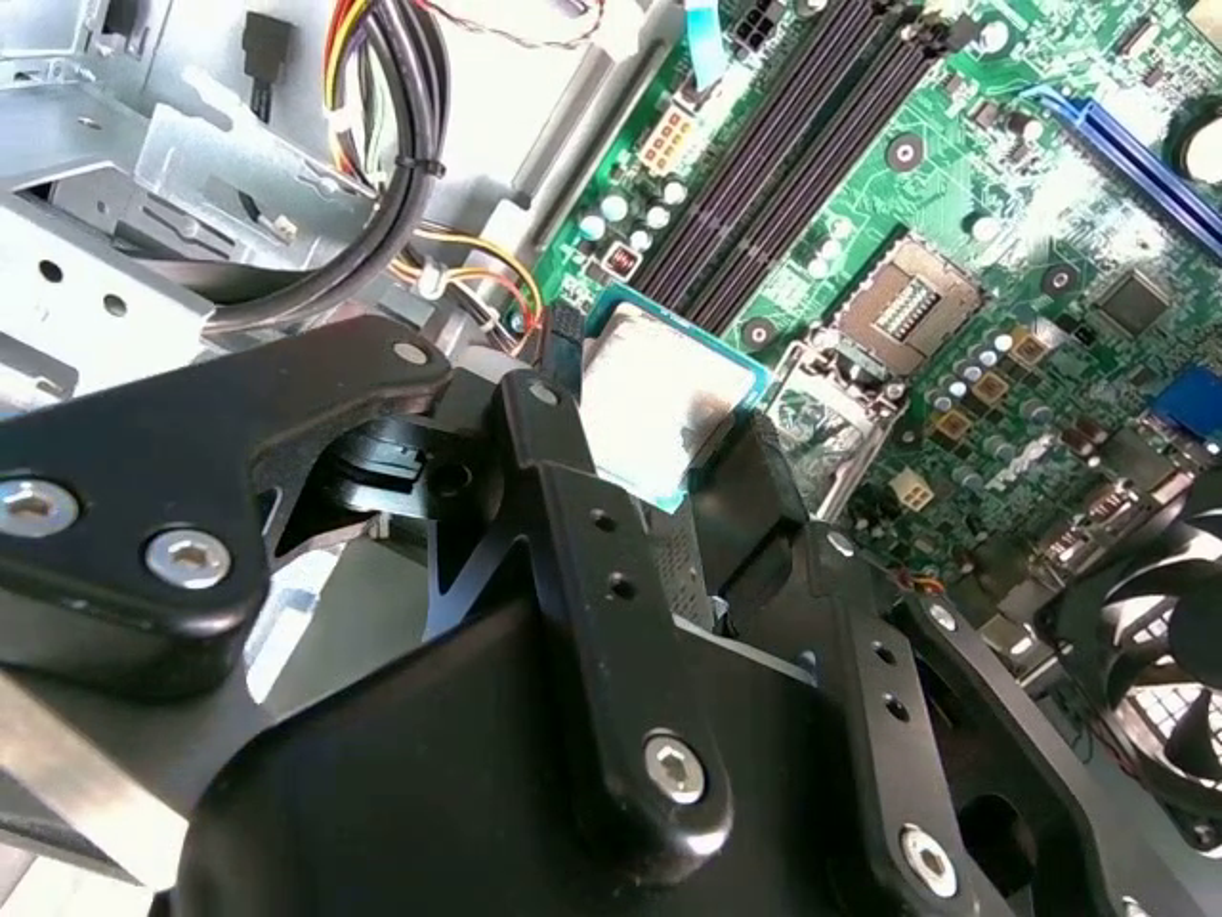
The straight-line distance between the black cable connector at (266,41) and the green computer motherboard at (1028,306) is 27.0 centimetres.
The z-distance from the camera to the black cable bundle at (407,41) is 19.6 centimetres.
